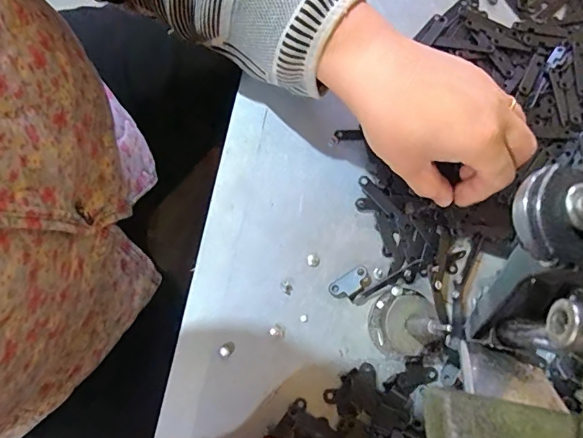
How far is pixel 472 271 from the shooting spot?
0.334 m

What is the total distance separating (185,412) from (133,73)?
13.53 inches

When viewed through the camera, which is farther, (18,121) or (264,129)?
(264,129)

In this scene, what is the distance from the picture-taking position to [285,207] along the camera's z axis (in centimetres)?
33.4

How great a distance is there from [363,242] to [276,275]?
67 mm

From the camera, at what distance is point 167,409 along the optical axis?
0.301 m

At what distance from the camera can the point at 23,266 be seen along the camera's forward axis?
0.256m

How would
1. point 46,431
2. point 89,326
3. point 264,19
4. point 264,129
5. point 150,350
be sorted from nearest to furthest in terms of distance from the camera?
1. point 264,19
2. point 264,129
3. point 89,326
4. point 46,431
5. point 150,350

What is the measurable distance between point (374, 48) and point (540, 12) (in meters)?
0.214

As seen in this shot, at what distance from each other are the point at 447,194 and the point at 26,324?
27.5 centimetres

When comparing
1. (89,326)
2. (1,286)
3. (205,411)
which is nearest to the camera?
(1,286)

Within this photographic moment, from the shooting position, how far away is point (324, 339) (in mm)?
314

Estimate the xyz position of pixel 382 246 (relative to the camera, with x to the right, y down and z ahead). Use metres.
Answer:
(0.065, 0.020, 0.328)

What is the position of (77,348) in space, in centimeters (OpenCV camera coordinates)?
(-18.0, 10.9, 38.7)

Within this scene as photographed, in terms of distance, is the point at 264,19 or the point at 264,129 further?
the point at 264,129

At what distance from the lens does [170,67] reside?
0.473 meters

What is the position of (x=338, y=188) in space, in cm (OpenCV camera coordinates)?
(3.4, -2.3, 33.6)

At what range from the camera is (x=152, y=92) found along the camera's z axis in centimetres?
48.8

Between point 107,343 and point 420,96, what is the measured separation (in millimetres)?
339

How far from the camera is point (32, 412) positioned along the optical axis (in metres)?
0.385

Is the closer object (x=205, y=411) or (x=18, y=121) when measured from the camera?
(x=18, y=121)

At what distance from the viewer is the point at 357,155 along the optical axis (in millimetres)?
342

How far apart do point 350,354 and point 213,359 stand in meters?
0.093
